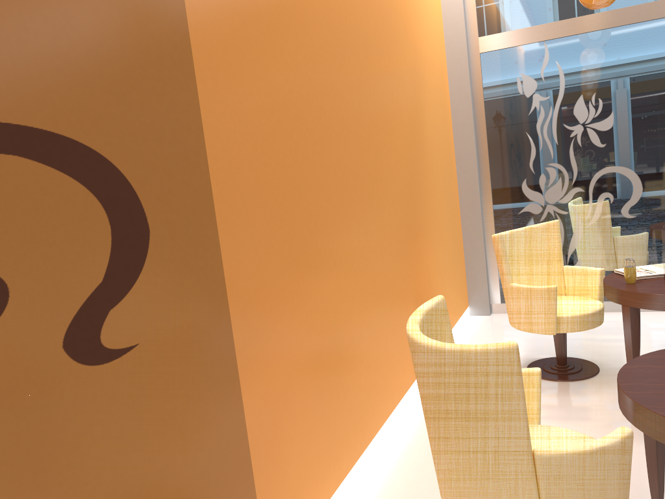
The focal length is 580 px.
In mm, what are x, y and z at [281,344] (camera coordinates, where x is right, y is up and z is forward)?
(-202, -374, 2277)

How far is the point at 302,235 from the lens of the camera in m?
2.50

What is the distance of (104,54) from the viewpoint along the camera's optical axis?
59.6 inches

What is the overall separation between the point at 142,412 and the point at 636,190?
4821mm

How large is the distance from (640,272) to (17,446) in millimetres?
3560

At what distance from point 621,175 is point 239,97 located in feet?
13.6

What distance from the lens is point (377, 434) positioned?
134 inches

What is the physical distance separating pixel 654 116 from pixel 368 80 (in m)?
2.96

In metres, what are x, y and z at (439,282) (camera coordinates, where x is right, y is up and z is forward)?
(0.87, -0.27, 4.68)

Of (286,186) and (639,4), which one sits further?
(639,4)

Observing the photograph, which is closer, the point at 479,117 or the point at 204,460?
the point at 204,460

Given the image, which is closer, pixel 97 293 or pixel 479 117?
pixel 97 293

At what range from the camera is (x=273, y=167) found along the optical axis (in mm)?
2297

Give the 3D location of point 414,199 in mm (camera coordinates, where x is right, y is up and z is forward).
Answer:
(593, 358, 4154)

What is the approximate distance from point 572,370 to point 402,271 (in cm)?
139

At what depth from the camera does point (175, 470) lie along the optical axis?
1.67m

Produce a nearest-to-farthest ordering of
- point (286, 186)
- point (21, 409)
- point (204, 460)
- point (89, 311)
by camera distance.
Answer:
point (21, 409) → point (89, 311) → point (204, 460) → point (286, 186)

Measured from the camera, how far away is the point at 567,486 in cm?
167

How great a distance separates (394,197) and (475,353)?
217cm

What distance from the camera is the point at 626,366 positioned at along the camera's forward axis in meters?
2.22

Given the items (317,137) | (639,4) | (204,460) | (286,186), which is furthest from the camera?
(639,4)

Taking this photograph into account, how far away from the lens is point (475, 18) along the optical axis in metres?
5.34

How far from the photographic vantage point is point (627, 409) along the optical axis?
1.97 m
